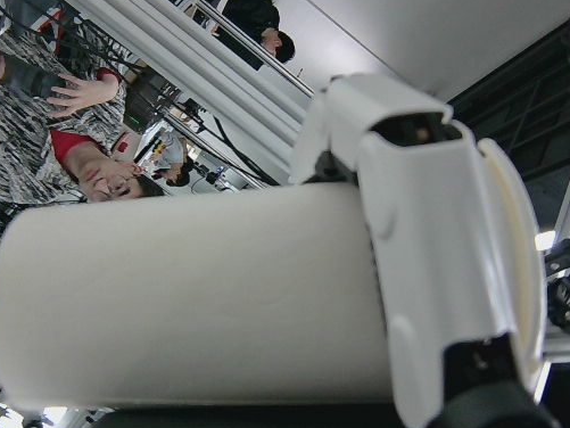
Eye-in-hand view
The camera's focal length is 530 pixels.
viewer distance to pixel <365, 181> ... 3.7 in.
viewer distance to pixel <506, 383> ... 3.2 in.
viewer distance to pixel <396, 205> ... 3.5 in.
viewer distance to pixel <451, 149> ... 3.5 in.
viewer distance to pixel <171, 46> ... 20.3 in.
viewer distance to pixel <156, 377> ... 4.2 in.
